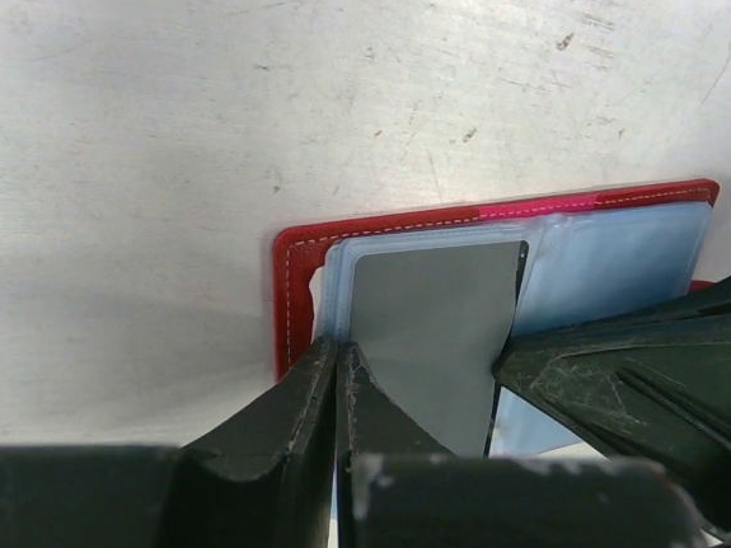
point (x=198, y=150) depth (from camera): 116 mm.
dist point (x=518, y=201) to point (x=198, y=150): 91 mm.
sensor-to-point (x=143, y=341) distance: 131 mm.
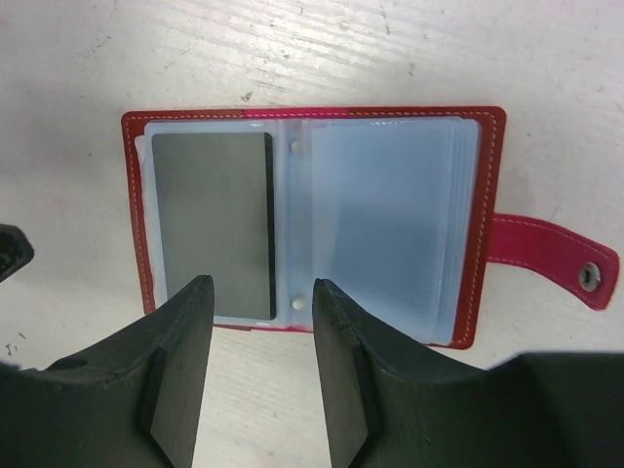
point (x=486, y=144) depth (from camera): 168 mm.
dist point (x=225, y=355) to point (x=192, y=303): 121 mm.
sensor-to-point (x=472, y=345) distance: 200 mm.
